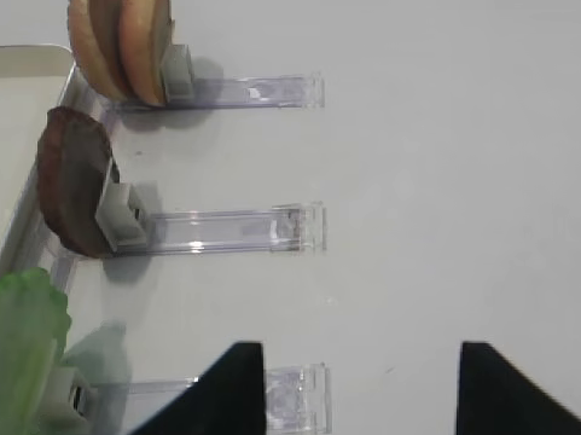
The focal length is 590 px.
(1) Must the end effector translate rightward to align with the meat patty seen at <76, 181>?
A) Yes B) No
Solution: B
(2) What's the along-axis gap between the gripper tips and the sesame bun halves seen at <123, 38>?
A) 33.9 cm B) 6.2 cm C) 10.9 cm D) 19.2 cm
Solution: A
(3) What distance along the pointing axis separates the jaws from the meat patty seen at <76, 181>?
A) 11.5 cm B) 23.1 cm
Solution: B
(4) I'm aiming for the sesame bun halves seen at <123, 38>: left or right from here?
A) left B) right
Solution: A
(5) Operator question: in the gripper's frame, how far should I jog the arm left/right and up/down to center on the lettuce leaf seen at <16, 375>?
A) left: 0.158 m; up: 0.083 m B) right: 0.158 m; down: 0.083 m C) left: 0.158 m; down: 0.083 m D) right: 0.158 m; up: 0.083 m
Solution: C
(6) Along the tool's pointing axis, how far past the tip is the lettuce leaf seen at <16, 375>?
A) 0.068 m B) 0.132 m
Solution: B
